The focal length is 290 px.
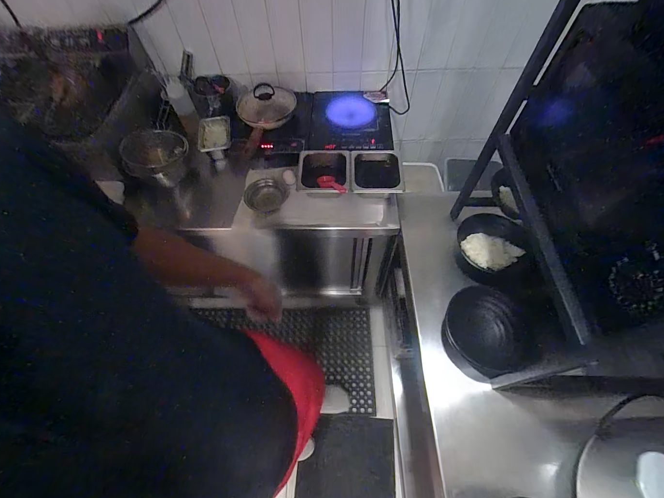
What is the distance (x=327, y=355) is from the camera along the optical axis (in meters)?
1.497

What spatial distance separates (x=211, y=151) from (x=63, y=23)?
2.427ft

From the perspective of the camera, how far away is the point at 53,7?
1058 millimetres

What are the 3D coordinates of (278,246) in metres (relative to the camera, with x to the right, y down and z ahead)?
(-0.239, -0.015, 1.302)

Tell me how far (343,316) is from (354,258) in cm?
42.9

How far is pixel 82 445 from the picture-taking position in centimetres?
39.7

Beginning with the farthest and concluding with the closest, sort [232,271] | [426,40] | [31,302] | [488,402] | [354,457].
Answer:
1. [354,457]
2. [488,402]
3. [426,40]
4. [232,271]
5. [31,302]

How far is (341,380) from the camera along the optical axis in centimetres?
141.7

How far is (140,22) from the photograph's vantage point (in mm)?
1033

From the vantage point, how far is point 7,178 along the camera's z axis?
0.429 meters

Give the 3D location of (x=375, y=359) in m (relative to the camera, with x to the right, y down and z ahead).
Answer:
(0.235, 0.584, 1.545)

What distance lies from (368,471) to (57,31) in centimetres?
211.7

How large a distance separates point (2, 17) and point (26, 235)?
1247 millimetres

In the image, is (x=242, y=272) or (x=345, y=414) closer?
(x=242, y=272)

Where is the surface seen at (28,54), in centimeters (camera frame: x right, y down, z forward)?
(-111.8, -71.8, 106.7)

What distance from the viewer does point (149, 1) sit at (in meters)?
1.013

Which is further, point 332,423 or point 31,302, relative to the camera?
point 332,423

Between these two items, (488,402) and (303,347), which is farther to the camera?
(488,402)

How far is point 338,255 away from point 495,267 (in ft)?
2.199

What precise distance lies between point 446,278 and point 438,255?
0.105 m

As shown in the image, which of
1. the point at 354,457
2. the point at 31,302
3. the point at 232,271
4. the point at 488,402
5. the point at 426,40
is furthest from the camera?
the point at 354,457

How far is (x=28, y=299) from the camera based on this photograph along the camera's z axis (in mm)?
415

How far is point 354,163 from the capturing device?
3.149ft
